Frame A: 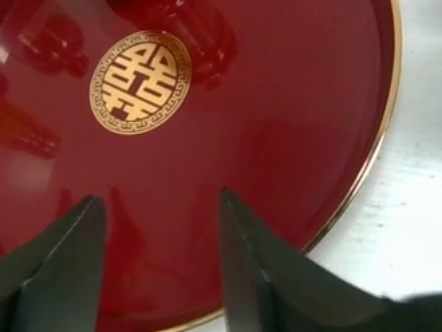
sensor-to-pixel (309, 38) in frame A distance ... 29 centimeters
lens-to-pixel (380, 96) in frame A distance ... 26 centimeters
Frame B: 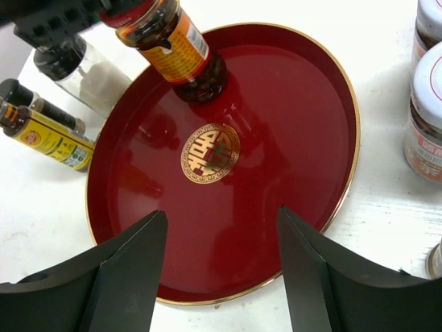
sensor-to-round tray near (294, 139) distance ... 30 centimeters
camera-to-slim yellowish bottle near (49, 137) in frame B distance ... 36 centimeters
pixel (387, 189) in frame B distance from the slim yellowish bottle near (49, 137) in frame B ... 35 centimeters
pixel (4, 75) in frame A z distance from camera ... 36 centimeters
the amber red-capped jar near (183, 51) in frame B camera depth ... 30 centimeters
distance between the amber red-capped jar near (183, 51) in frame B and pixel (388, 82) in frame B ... 19 centimeters
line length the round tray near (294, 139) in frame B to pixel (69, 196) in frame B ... 30 centimeters
